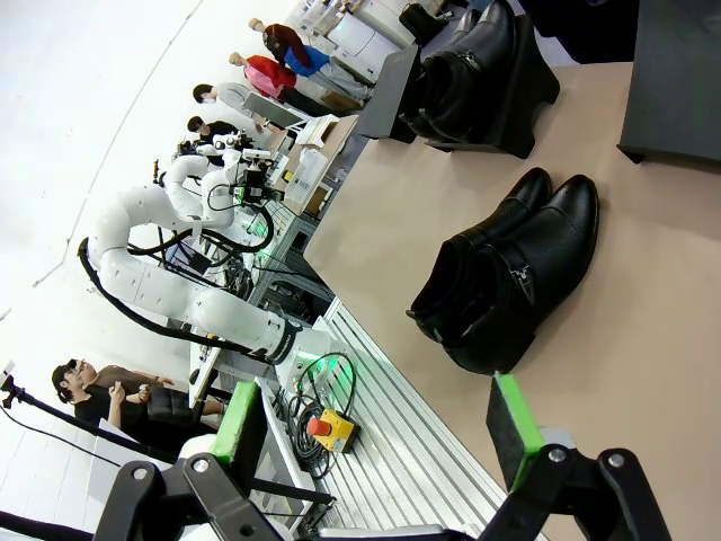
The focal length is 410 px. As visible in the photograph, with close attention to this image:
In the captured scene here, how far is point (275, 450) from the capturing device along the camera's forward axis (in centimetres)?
99.0

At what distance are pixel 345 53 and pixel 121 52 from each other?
2.112 meters

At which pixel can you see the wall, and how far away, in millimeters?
[68, 68], 2671 millimeters

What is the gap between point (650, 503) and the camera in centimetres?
6.6

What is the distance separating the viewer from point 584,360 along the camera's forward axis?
37.9 cm

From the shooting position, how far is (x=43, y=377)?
224.1cm

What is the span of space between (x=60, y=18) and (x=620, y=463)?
4446 millimetres

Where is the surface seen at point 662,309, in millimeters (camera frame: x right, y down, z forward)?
(296, 30, 321)

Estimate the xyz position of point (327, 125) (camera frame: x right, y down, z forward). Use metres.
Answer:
(-0.202, -0.908, 2.301)

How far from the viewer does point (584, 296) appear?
1.347 feet

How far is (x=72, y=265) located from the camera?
130.69 inches

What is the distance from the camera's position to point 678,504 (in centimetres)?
22.6

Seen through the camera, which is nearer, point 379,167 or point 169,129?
point 379,167

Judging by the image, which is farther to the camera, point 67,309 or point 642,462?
point 67,309

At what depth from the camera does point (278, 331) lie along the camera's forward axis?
3.357 feet

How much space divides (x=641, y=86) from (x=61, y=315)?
387.8 centimetres

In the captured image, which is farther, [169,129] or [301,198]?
[169,129]

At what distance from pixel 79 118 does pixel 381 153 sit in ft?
11.199
